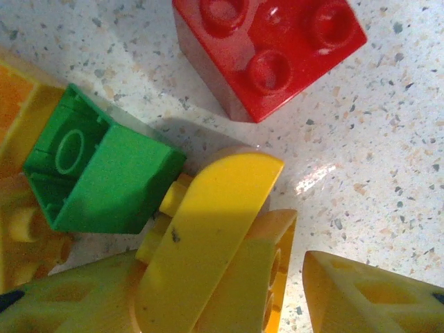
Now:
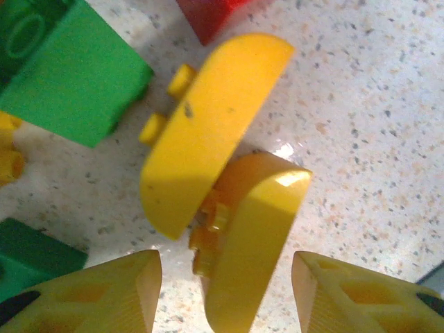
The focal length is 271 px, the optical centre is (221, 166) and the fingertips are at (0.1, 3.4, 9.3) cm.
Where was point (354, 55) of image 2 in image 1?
[394, 112]
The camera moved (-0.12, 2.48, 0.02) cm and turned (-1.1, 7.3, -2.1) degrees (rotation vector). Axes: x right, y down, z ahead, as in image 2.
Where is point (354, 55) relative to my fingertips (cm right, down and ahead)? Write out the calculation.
In image 1: (394, 112)
Lens distortion: small
Without the rotation = (394, 112) rotated by (1.1, -7.3, 2.1) degrees = (351, 116)
Disparity in y = 116 - 55 = 61 px
Pixels from centre = 116 - 166 = -50 px
Depth = (focal length · move down - pixels from centre · move ahead) / disparity = (271 · 2.48 - (-50) · 0.02) / 61 = (672.08 - (-1)) / 61 = 673.08 / 61 = 11.0 cm
Right of the camera = (x - centre x) · depth / focal length = (354 - 221) · 11.0 / 271 = 5.4 cm
Down from the camera = (y - centre y) · depth / focal length = (55 - 166) · 11.0 / 271 = -4.5 cm
Offset = (right, down, depth) - fingertips = (5.4, -4.5, 11.0) - (0.1, 3.4, 9.3) = (5.3, -7.9, 1.7) cm
If I closed now, would that point be between the fingertips? no
